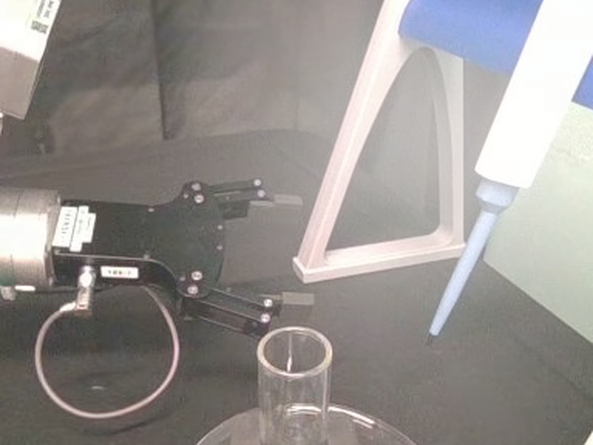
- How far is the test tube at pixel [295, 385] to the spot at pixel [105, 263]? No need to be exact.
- about 225 mm
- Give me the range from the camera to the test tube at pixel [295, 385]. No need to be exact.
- about 135 mm
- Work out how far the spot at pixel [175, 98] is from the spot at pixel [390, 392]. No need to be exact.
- about 501 mm
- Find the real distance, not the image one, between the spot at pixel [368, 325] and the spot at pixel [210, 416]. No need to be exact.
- about 156 mm
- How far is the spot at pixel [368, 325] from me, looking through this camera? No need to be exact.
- about 482 mm
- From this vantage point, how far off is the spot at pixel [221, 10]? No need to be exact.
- about 745 mm
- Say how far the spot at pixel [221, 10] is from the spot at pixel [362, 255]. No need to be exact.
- about 383 mm
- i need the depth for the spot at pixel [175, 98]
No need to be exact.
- about 775 mm
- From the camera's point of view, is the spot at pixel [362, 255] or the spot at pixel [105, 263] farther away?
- the spot at pixel [362, 255]
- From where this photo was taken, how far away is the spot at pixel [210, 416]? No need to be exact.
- about 380 mm
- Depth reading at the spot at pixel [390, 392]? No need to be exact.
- about 420 mm
